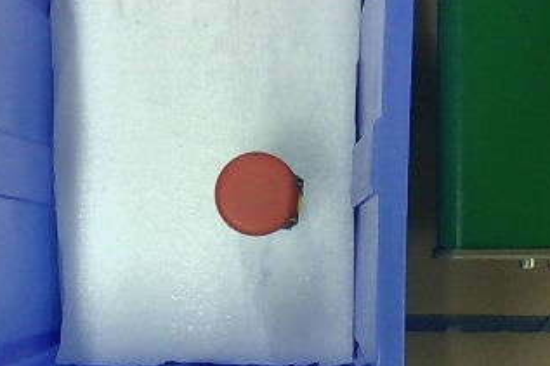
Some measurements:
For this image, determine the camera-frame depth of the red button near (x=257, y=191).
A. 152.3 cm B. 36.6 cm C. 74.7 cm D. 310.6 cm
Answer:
B
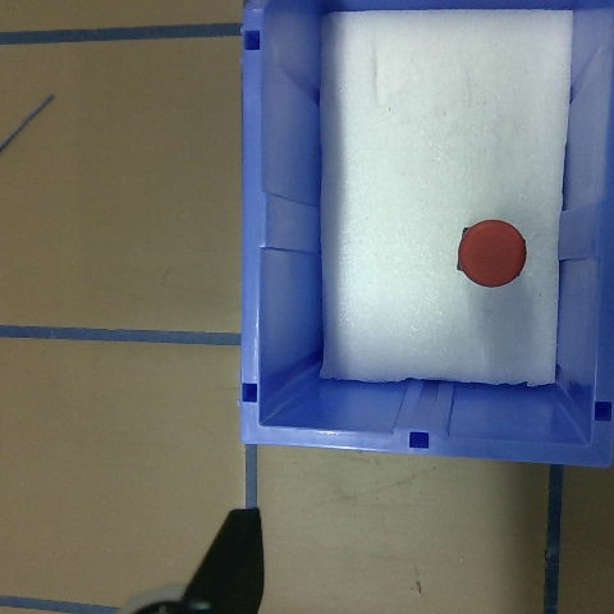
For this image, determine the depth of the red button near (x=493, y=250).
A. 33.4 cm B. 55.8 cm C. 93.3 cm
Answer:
A
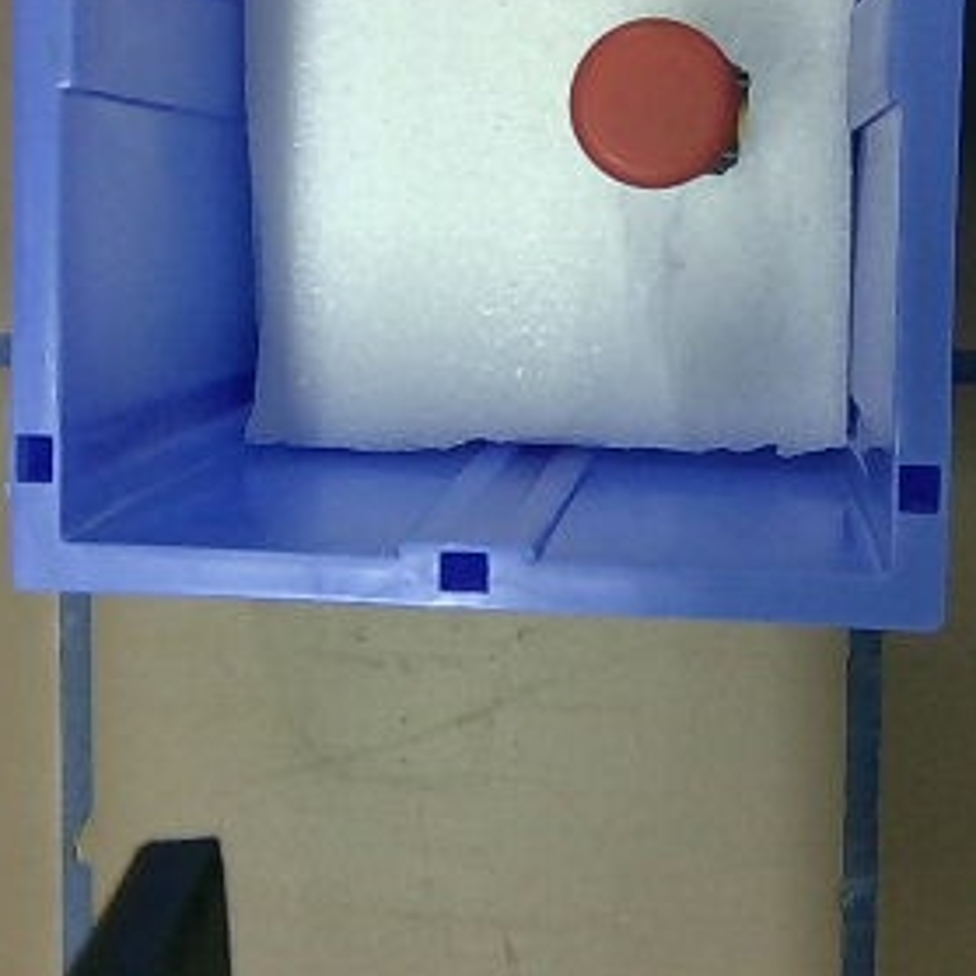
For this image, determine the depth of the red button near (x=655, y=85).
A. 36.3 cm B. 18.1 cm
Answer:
A
